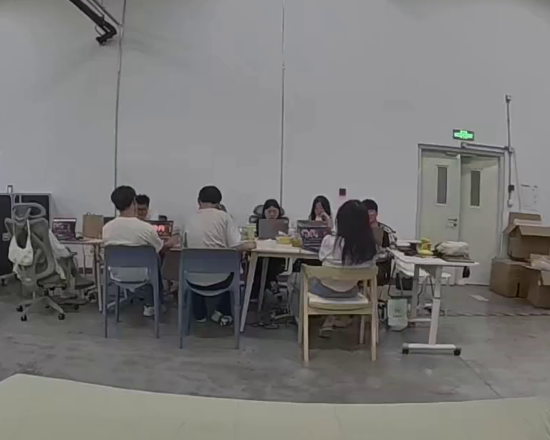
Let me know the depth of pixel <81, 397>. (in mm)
I'd estimate 1135 millimetres.
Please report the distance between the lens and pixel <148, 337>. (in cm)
Depth: 320.0 centimetres.
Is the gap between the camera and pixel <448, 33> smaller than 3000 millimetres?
nope
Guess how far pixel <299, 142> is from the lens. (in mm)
5909 millimetres from the camera.
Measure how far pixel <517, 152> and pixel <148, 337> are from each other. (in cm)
Approximately 605.7 centimetres.
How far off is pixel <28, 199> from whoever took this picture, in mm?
Roughly 5528 millimetres.
